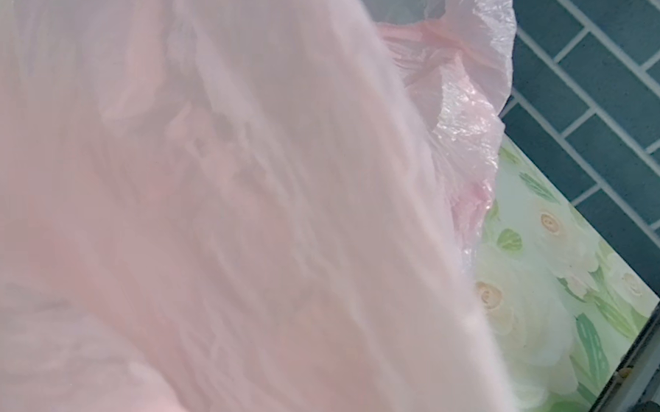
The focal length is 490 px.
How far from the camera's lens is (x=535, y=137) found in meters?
0.70

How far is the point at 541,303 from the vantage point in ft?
1.59

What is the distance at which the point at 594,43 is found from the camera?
0.65 m

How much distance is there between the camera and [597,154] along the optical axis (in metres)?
0.67

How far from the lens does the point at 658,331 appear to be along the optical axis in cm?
55.6

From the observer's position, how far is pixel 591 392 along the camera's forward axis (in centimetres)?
45.2

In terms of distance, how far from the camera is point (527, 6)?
675mm

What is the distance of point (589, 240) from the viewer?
0.60 m
